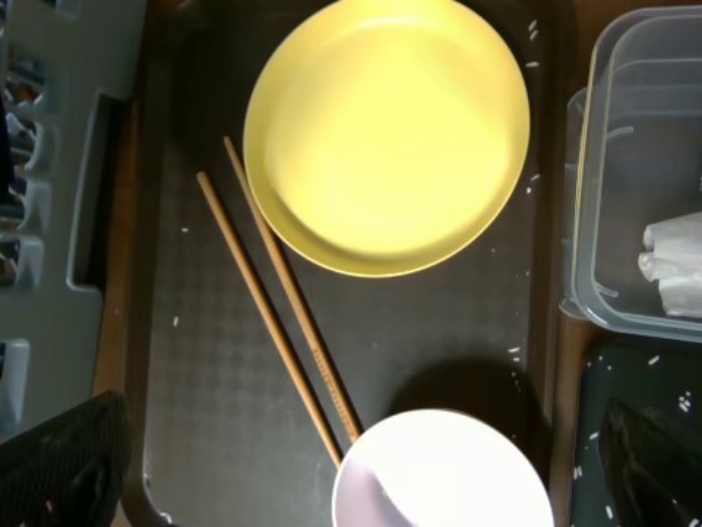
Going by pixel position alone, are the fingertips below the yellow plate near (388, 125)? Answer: Yes
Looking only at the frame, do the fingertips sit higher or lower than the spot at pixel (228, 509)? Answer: Higher
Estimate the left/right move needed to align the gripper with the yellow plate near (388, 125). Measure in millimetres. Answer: Right: 17 mm
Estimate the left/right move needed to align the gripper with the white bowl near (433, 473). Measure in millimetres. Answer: Right: 46 mm
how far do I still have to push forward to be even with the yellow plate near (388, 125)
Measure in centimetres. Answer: 25.5 cm
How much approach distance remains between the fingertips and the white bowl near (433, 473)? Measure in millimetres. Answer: 145 mm
